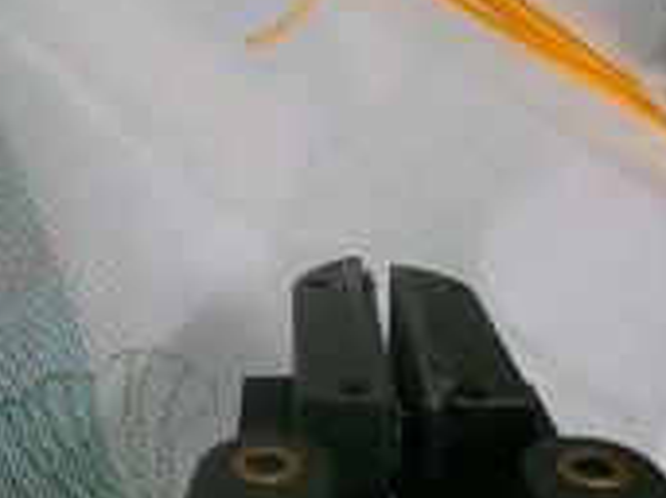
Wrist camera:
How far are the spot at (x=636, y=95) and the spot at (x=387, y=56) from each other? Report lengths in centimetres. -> 5.0
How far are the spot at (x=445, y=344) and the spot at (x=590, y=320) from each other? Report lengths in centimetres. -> 5.7
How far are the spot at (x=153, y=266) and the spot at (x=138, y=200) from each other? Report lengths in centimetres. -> 1.0
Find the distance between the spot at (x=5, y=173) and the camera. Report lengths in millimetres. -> 111
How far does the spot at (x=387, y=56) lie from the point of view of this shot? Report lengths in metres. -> 0.147
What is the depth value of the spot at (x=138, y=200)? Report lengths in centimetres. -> 11.5
